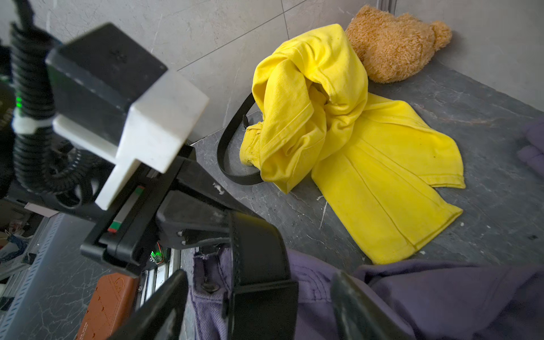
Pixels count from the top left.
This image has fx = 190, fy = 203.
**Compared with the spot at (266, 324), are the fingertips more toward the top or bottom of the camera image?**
Top.

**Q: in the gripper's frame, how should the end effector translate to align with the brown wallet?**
Left by 11.4 inches; down by 11.4 inches.

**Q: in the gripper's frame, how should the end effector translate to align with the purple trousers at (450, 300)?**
Right by 8.2 inches; down by 5.0 inches.

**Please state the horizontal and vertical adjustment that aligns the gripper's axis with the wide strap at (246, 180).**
Left by 1.5 inches; down by 4.9 inches.

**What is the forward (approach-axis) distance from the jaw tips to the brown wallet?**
5.9 inches.

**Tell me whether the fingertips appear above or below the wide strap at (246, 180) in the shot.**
Below.

